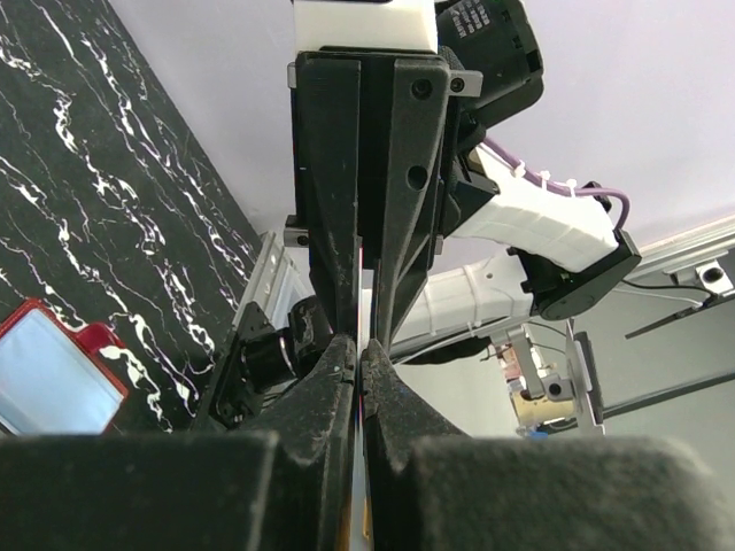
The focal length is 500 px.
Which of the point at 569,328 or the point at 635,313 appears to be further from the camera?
the point at 635,313

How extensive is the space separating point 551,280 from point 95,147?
472 millimetres

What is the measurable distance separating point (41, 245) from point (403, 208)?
0.322 m

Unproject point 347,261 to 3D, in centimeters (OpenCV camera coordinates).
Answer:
(-0.8, -0.5, 18.9)

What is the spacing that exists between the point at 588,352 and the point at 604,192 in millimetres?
379

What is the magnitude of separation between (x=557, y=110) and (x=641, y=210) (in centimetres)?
23.3

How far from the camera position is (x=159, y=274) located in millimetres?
503

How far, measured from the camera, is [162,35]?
64.9 centimetres

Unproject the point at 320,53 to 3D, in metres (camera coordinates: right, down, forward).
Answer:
(-0.018, -0.086, 0.192)

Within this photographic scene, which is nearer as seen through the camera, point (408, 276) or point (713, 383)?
point (408, 276)

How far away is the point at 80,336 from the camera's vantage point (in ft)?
1.227

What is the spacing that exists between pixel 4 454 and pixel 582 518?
0.037 m

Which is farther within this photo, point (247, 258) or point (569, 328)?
point (569, 328)

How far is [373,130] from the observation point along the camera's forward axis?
19.4 cm

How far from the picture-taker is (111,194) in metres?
0.479

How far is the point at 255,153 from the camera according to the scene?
73.5 cm

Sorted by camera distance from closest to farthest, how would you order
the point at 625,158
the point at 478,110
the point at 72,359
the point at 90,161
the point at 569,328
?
the point at 478,110 < the point at 72,359 < the point at 90,161 < the point at 625,158 < the point at 569,328

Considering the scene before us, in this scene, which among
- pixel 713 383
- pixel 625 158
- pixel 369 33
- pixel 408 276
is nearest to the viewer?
pixel 369 33

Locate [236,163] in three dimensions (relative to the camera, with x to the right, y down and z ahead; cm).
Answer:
(-19.7, -16.8, 74.4)

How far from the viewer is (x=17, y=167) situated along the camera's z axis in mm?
383

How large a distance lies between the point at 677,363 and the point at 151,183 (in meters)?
3.372

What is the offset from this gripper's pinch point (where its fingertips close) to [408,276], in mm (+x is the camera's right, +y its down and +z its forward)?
(22, -19, 84)

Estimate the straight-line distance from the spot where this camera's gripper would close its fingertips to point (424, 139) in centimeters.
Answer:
8.8

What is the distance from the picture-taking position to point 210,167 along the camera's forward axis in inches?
27.90

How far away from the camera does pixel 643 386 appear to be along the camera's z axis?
3051 mm

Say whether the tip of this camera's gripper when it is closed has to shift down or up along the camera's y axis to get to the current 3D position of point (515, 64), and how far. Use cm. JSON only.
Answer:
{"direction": "up", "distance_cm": 13.0}

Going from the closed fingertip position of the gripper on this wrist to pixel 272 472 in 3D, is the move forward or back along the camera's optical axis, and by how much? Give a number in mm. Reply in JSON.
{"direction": "back", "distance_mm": 115}
